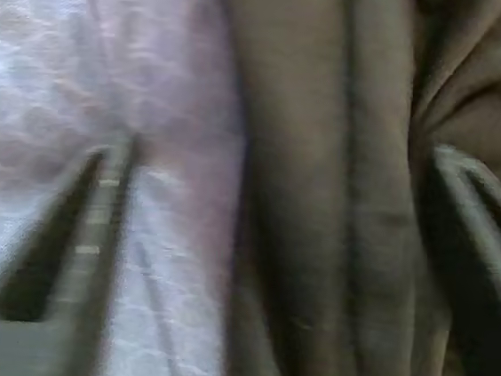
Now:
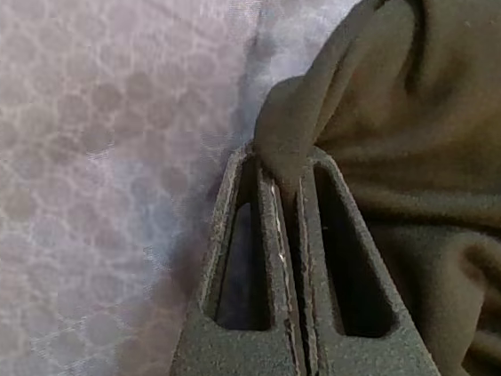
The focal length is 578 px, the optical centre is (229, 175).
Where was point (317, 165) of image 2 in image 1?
on the gripper
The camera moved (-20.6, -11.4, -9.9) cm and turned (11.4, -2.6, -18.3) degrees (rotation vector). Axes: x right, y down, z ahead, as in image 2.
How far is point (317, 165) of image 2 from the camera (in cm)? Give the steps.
In image 1: it moves with the camera, so can't triangulate
Depth ≈ 11.6 cm
